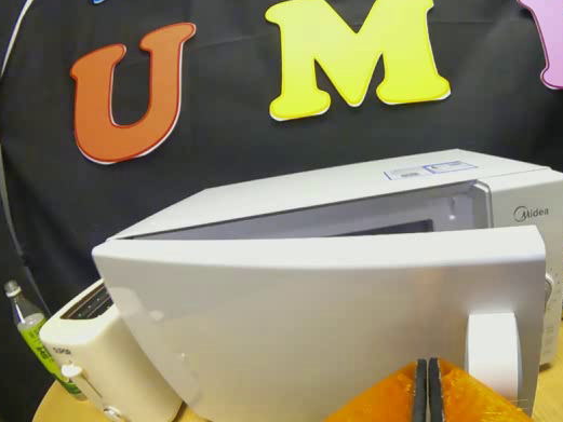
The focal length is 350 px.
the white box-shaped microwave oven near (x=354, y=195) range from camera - 25.6 cm
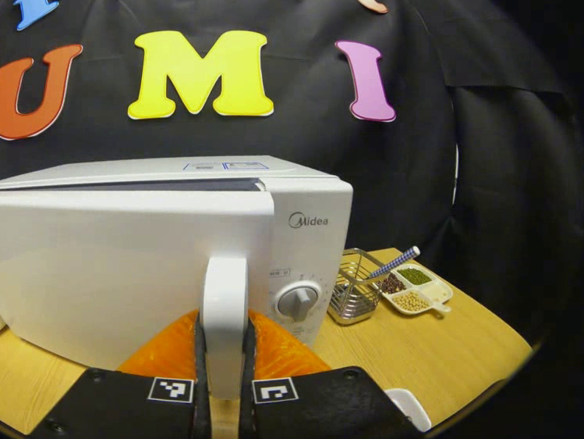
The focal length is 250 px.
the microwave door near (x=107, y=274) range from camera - 11.9 cm
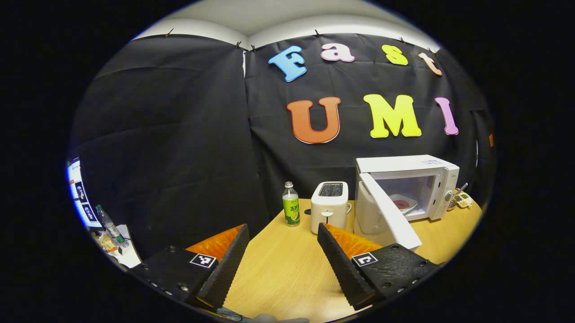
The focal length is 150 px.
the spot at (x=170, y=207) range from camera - 46.0 cm
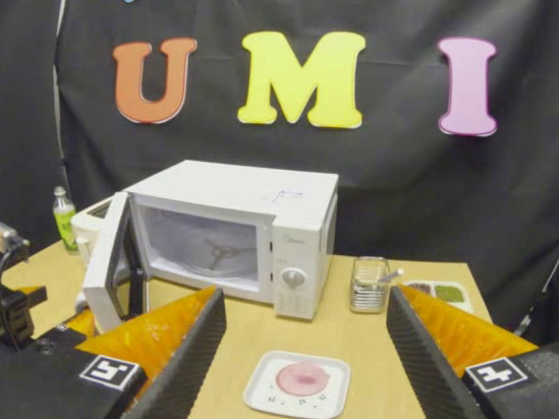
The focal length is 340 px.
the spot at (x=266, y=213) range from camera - 54.7 cm
